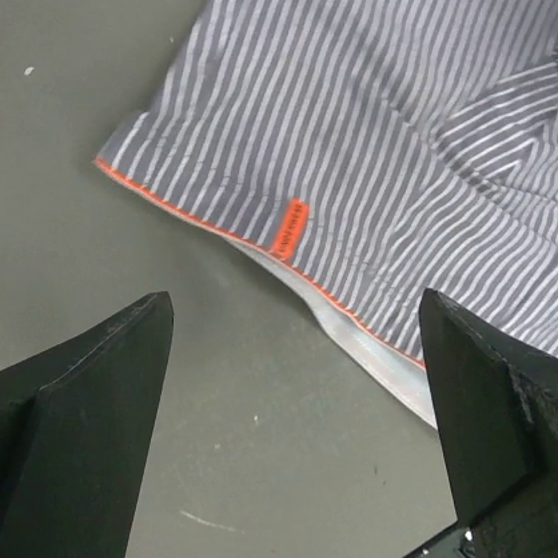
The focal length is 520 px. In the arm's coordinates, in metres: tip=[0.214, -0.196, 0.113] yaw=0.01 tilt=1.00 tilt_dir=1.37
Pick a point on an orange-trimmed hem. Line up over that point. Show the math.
Orange-trimmed hem: pixel (100, 163)
Spot straight below the gripper: (230, 298)
Gap right in the picture ≈ -0.058 m
Gap up in the picture ≈ 0.060 m
Picture right, in the arm's axes = (cos(yaw), sin(yaw)) = (cos(0.01), sin(0.01)) = (1.000, 0.010)
Picture up, in the arm's axes = (-sin(yaw), cos(yaw)) = (-0.010, 1.000)
Move = gap right × picture right + gap up × picture up = -0.058 × (1.000, 0.010) + 0.060 × (-0.010, 1.000) = (-0.059, 0.059) m
New position = tip + move = (0.214, -0.196) + (-0.059, 0.059) = (0.155, -0.137) m
Length of the move = √((-0.059)² + 0.059²) = 0.083 m
Lined up to begin with (within 0.02 m)? 0.083 ≥ 0.02, so no
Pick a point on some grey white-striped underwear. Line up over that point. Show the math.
Grey white-striped underwear: pixel (418, 78)
Spot straight below the gripper: (230, 298)
Gap right in the picture ≈ 0.099 m
Gap up in the picture ≈ 0.116 m
Picture right, in the arm's axes = (cos(yaw), sin(yaw)) = (cos(0.01), sin(0.01)) = (1.000, 0.010)
Picture up, in the arm's axes = (-sin(yaw), cos(yaw)) = (-0.010, 1.000)
Move = gap right × picture right + gap up × picture up = 0.099 × (1.000, 0.010) + 0.116 × (-0.010, 1.000) = (0.098, 0.117) m
New position = tip + move = (0.214, -0.196) + (0.098, 0.117) = (0.312, -0.079) m
Length of the move = √(0.098² + 0.117²) = 0.153 m
Lined up to begin with (within 0.02 m)? 0.153 ≥ 0.02, so no
